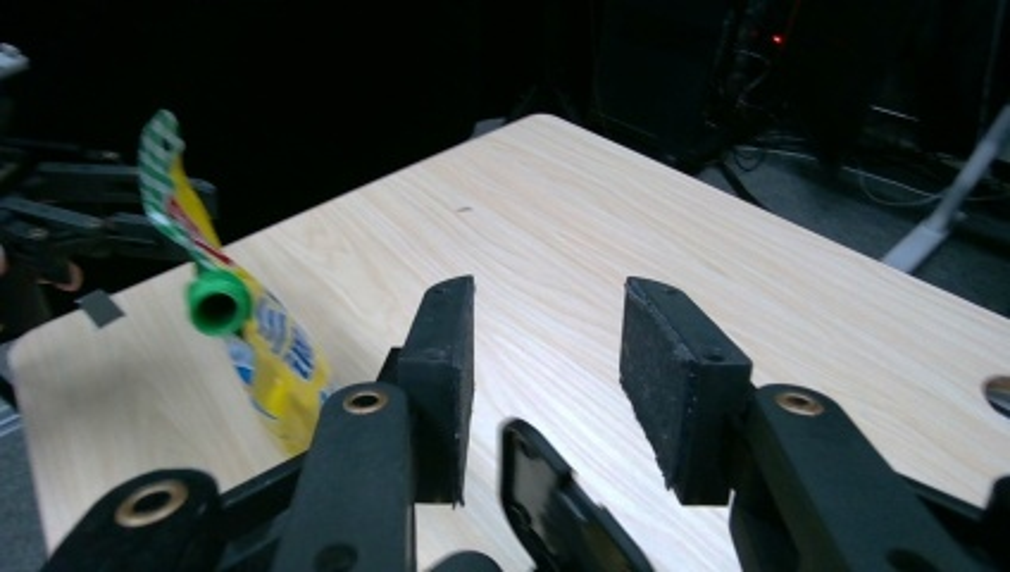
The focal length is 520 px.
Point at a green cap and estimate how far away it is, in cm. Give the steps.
Pixel: (220, 299)
Endpoints: (219, 270), (219, 334)
Size in the image = 334 - 270 = 64 px
Actual size: about 2.2 cm
Distance = focal length * actual size / size in the image = 520 * 2.2 / 64 = 17.9 cm
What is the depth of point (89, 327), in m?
0.417
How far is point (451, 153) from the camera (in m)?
0.605
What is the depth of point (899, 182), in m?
1.603
